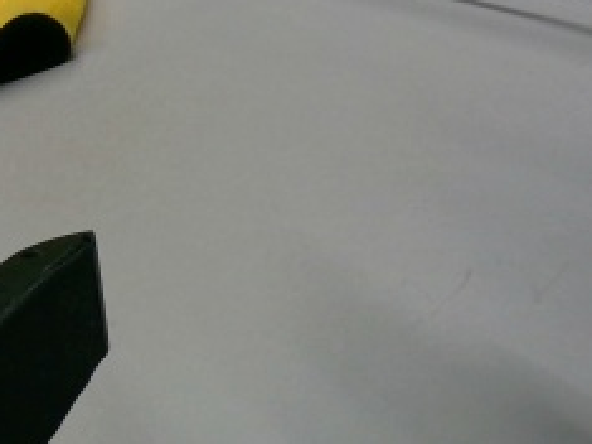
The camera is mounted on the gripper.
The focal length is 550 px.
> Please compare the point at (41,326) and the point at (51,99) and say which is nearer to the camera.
point at (41,326)
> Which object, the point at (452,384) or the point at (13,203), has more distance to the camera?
point at (13,203)
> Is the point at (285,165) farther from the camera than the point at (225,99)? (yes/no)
No
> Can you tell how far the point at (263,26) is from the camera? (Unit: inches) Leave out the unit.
10.0
